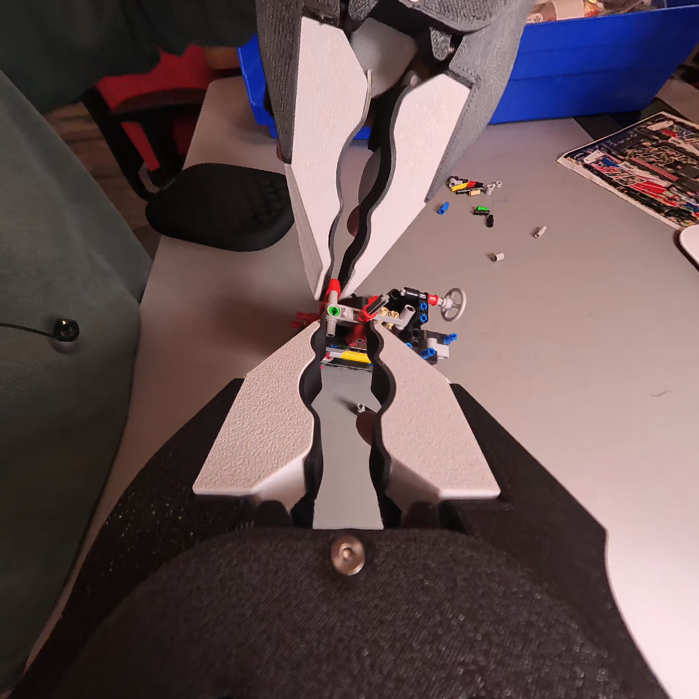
Tell me the distance from the viewpoint to the spot at (x=505, y=283). Use cm. A rough figure will do. Don't use digits. -> twenty-eight centimetres
Can you tell how far the spot at (x=350, y=184) is from the camera? Use cm. A rough figure will do. Don't use digits. -> thirty-seven centimetres
distance camera the spot at (x=30, y=123)
Use cm. A rough figure will do. Don't use digits. -> twenty centimetres
Is the spot at (x=184, y=309) farther from the camera than the spot at (x=382, y=146), or is it the other way around? -> the spot at (x=184, y=309)
I'd like the distance from the camera to the spot at (x=508, y=381). Use cm. A rough figure will do. Don't use digits. -> twenty-three centimetres
From the camera, how far is the spot at (x=66, y=411)? Use cm. A rough figure will do. Don't use digits. -> nineteen centimetres
